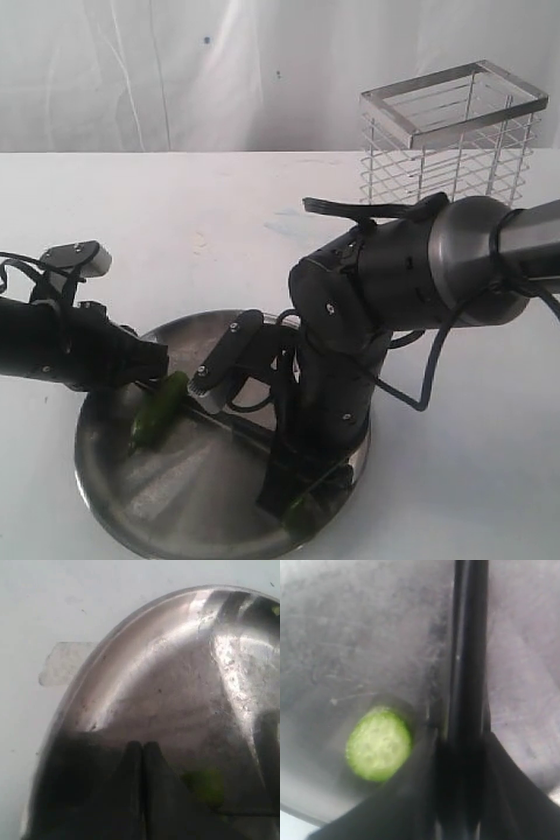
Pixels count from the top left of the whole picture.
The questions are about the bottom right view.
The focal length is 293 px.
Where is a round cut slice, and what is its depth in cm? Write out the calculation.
Position in the image: (378, 744)
Edge pixels: (356, 774), (403, 713)
Size in the image = √((403 - 356)² + (774 - 713)²) = 77 px
Real size ≈ 2.9 cm
Distance from the camera = focal length · real size / size in the image = 293 · 2.9 / 77 = 11.0 cm
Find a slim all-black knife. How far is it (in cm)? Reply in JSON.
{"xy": [464, 649], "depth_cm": 10.4}
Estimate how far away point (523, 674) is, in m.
0.11
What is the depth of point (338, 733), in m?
0.12
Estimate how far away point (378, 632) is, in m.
0.11
